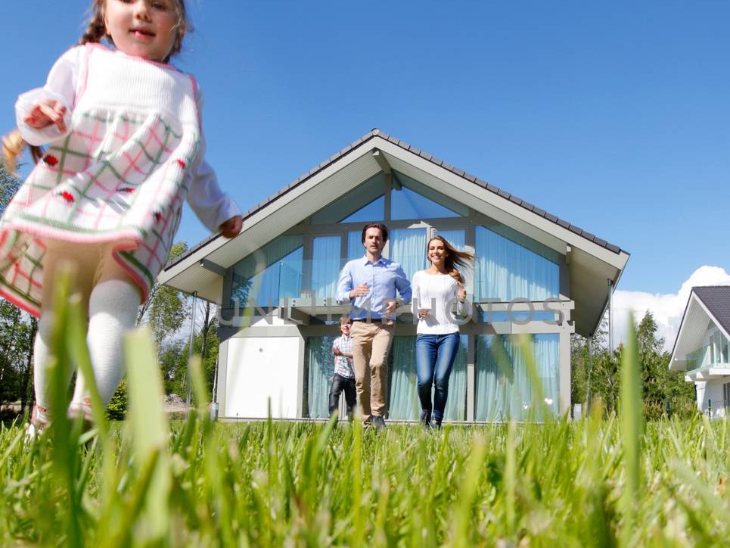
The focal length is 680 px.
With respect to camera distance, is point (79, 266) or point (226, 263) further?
point (226, 263)

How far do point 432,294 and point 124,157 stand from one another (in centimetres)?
407

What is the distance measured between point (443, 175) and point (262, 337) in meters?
5.11

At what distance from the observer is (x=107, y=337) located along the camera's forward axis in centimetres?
199

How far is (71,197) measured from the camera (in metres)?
2.10

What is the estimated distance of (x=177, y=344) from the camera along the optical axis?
3104cm

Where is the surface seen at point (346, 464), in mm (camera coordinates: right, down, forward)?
(-34, 351, 1234)

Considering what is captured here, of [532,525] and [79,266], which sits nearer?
[532,525]

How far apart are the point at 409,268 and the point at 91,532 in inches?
540

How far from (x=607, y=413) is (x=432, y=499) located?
6.10 feet

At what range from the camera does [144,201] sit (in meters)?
2.09

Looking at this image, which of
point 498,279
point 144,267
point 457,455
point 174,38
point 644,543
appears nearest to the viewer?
point 644,543

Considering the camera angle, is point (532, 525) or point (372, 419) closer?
point (532, 525)

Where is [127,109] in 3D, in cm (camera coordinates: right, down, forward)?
(-78, -54, 229)

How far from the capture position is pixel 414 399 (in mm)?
13264

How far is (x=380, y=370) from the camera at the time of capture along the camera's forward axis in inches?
262

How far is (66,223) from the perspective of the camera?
2.05 meters

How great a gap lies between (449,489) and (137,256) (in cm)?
138

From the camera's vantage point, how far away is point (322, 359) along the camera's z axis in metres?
14.4

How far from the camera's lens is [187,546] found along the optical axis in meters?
0.53

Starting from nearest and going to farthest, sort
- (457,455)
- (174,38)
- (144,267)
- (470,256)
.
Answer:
1. (457,455)
2. (144,267)
3. (174,38)
4. (470,256)

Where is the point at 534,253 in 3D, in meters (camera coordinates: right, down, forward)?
(3.47, -0.41, 13.78)

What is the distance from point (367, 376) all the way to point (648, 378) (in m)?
28.4
